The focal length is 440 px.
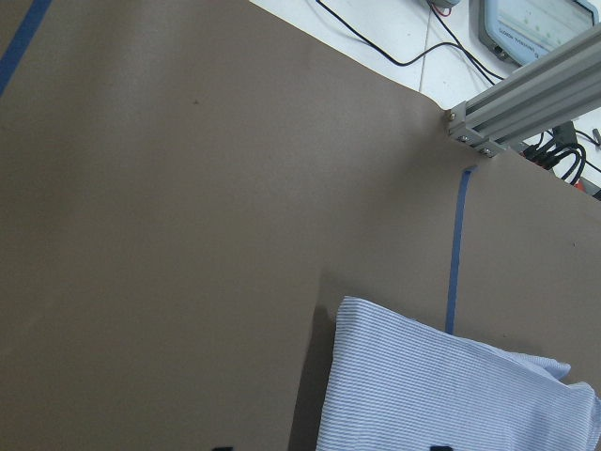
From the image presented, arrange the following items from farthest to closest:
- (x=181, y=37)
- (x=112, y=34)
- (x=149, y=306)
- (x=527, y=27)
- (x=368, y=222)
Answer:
(x=527, y=27), (x=368, y=222), (x=181, y=37), (x=112, y=34), (x=149, y=306)

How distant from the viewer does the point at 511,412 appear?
415 millimetres

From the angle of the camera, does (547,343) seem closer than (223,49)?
No

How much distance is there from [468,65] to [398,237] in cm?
41.8

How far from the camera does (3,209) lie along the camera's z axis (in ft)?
0.871

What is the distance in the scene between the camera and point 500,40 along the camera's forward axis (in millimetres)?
692

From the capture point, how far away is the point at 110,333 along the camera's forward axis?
277 millimetres

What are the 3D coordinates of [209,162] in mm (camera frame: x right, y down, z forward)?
(-70, -51, 334)

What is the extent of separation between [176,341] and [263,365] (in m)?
0.066

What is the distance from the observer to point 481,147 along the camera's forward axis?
0.465m

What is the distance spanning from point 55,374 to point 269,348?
0.455ft

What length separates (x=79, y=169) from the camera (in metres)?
0.291

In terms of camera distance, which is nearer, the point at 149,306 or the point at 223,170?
the point at 149,306

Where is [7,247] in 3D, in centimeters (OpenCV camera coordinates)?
(-17.7, 1.2, 26.2)

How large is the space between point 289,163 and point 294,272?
0.091 meters

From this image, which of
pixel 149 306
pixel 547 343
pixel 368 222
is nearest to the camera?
pixel 149 306

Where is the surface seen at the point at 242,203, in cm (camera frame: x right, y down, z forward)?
(-4.5, -1.9, 33.9)

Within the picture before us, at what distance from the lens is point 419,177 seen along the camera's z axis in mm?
431

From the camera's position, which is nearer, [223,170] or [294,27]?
[223,170]

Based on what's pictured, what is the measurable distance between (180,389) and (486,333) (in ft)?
0.970

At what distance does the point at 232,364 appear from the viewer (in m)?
0.308

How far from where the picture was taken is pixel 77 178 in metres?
0.289

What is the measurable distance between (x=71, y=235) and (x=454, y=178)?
356 mm
